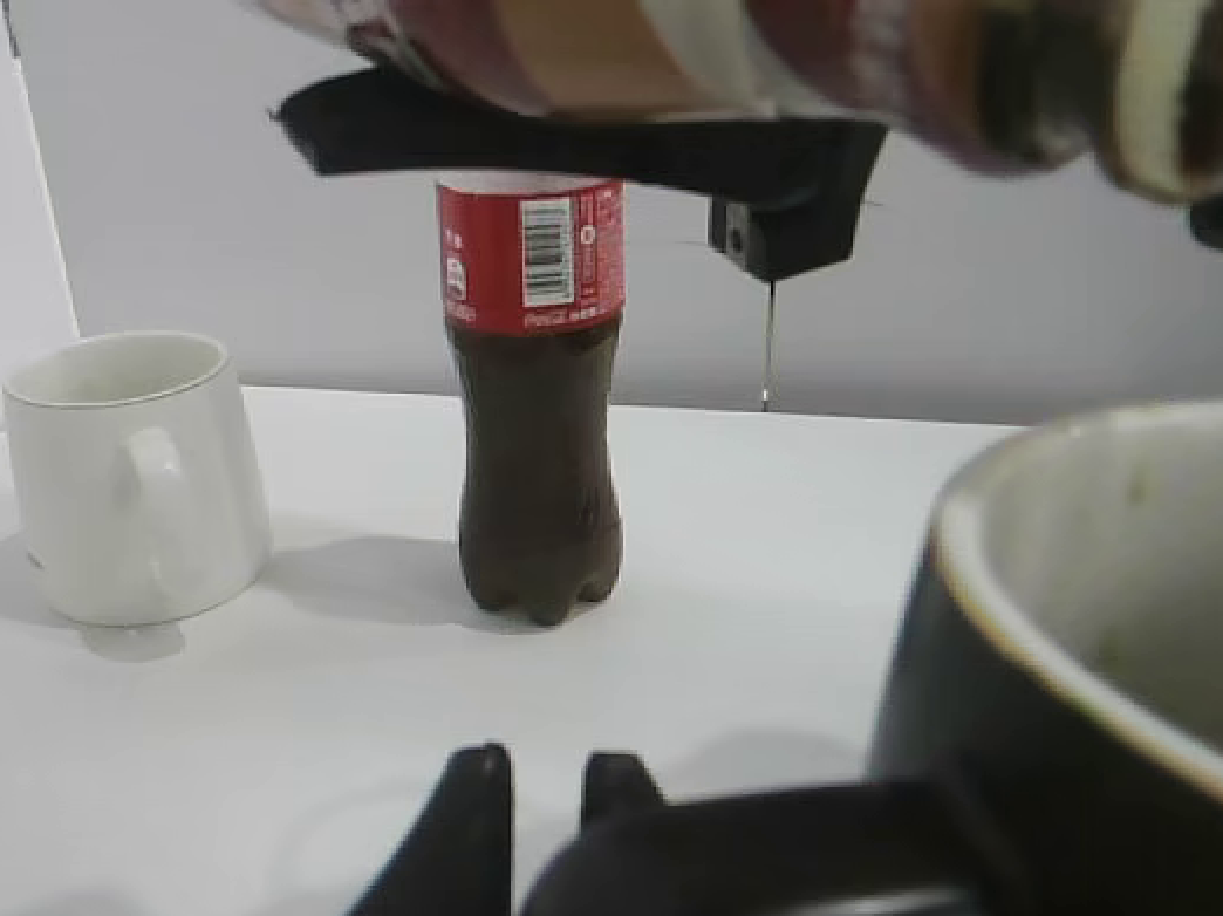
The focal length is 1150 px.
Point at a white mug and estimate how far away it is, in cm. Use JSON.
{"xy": [132, 481], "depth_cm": 40.2}
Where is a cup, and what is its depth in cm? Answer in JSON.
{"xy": [1104, 776], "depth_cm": 6.5}
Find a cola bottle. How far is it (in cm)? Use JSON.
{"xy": [535, 399], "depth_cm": 39.1}
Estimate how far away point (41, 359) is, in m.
0.446
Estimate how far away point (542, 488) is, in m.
0.406
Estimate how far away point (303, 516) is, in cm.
51.8
